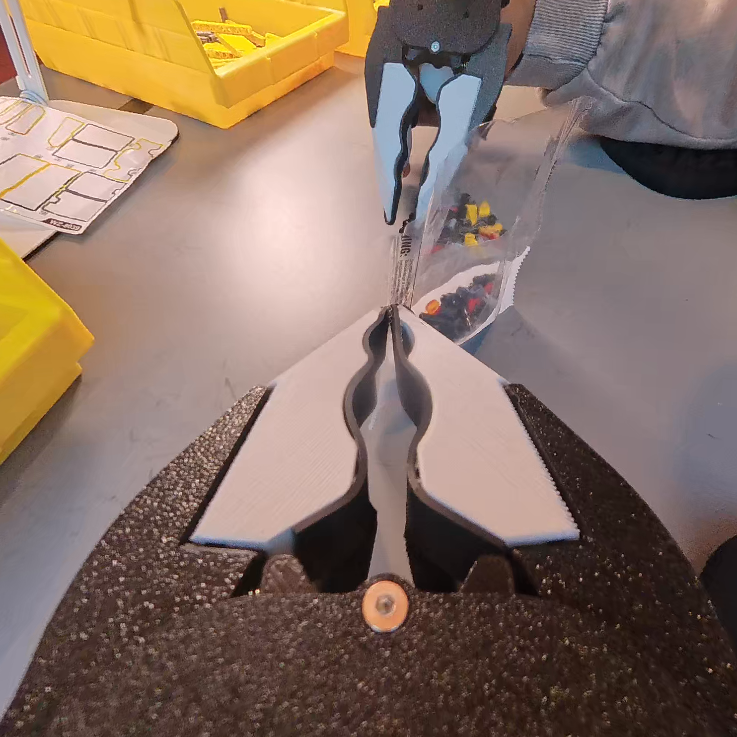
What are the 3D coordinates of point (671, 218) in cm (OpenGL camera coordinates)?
(25.1, 12.4, -30.6)

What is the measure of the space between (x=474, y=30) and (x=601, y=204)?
6.67 inches

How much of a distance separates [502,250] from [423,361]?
0.286ft

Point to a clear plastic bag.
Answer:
(482,232)

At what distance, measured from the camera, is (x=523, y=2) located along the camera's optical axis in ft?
0.889

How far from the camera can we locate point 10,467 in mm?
211

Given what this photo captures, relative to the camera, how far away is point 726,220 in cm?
30.2

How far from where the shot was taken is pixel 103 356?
246mm

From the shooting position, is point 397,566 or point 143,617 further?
point 397,566

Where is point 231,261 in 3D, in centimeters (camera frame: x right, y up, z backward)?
(-9.5, 7.7, -28.9)

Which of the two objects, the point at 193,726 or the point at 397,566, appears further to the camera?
the point at 397,566

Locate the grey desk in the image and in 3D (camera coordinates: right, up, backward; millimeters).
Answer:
[209,268], at (-109, 71, -286)

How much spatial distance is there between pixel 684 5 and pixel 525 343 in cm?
29.3

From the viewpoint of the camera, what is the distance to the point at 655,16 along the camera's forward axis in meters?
0.272

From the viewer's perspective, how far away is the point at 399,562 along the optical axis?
0.590 ft

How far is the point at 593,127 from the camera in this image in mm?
339

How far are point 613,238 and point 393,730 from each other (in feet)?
1.128

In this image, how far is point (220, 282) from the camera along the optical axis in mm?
278
